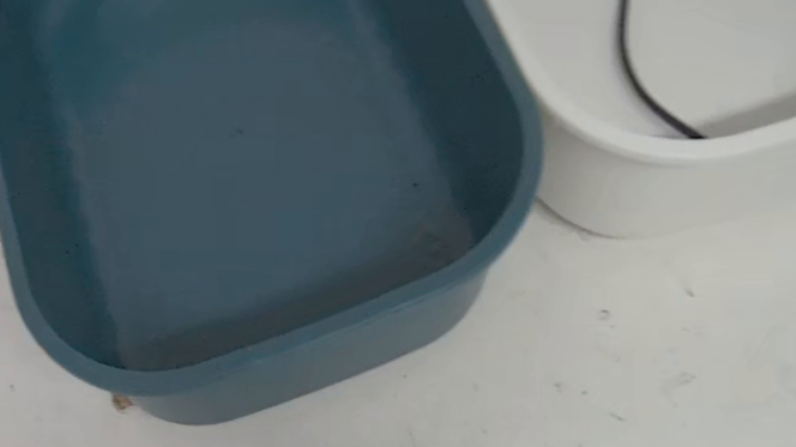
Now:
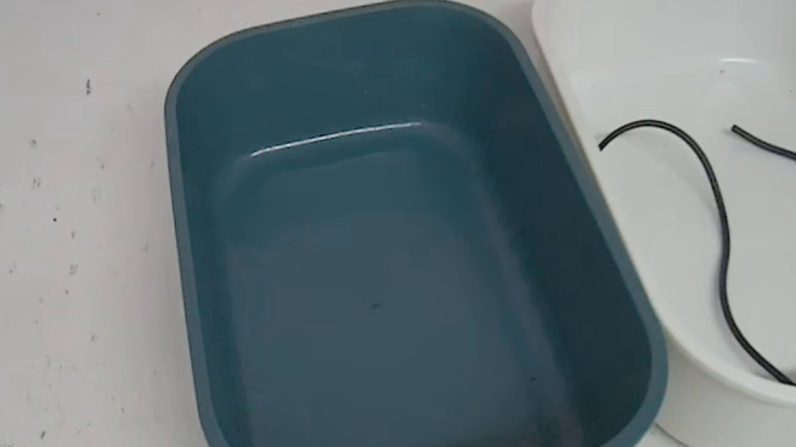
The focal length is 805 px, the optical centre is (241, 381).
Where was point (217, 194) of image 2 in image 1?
[49, 35]
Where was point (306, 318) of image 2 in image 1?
[161, 162]
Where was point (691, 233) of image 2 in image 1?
out of view
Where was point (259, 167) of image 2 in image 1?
out of view
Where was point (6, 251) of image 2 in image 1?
out of view
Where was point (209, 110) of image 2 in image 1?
out of view
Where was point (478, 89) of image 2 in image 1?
out of view
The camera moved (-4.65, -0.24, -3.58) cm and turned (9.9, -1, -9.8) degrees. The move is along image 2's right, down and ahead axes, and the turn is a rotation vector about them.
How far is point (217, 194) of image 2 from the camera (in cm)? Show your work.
Same point in image 1: (49, 35)
Lens distortion: small, but non-square pixels can throw off triangulation
Depth ≈ 41.6 cm
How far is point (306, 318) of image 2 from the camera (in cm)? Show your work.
Same point in image 1: (161, 162)
Lens distortion: small, but non-square pixels can throw off triangulation
Depth ≈ 37.2 cm
